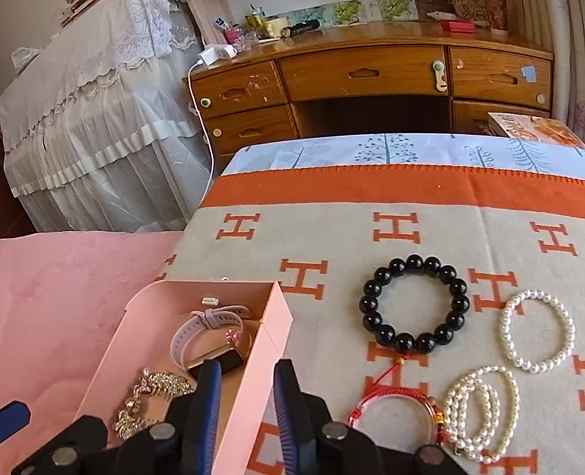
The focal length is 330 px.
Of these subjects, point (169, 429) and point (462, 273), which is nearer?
point (169, 429)

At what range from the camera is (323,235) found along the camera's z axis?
322 millimetres

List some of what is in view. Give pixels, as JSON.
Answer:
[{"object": "red cord bangle", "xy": [391, 415]}, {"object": "coiled pearl strand", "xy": [481, 412]}, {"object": "single pearl bracelet", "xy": [539, 330]}, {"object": "black bead bracelet", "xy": [414, 304]}]

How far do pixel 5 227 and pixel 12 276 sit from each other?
2.220 meters

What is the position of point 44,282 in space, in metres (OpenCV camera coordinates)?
(-0.630, 0.095, 0.644)

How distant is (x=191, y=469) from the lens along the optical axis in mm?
58

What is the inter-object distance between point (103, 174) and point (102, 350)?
3.556 feet

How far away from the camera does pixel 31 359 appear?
46.7 centimetres

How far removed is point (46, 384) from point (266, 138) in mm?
971

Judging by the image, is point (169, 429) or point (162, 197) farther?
point (162, 197)

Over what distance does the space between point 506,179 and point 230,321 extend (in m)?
0.347

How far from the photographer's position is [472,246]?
26.6 cm

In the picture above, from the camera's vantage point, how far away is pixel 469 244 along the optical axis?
269 mm

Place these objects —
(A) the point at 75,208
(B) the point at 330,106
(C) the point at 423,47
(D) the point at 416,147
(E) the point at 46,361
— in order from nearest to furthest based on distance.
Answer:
(D) the point at 416,147 < (E) the point at 46,361 < (C) the point at 423,47 < (B) the point at 330,106 < (A) the point at 75,208

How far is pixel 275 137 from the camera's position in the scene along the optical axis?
1.080 meters

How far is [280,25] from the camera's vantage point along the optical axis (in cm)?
111.7

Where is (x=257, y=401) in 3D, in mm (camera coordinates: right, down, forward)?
(-21, 106, 191)

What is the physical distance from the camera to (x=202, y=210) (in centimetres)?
41.0
